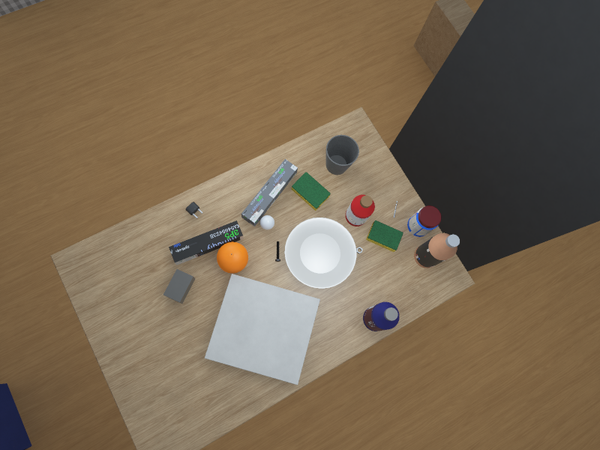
Going straight from the jar at x=424, y=220 to the bottle at x=360, y=210 covers 17 centimeters.
Relative to the camera, the block at x=179, y=286 sits at a depth of 117 centimeters.
The picture puts the bottle at x=360, y=210 at a depth of 119 centimeters.
Straight-line distance, the box at x=263, y=329 to the block at x=179, y=286: 24 centimeters.
The jar at x=424, y=220 has a depth from the camera of 120 centimeters.
The Euclidean distance from pixel x=278, y=251 to pixel x=292, y=220 measures 10 centimeters.
The camera is separated from the box at x=263, y=329 by 115 centimeters.
The distance separating pixel x=219, y=352 and pixel x=415, y=12 is roughly 225 centimeters.
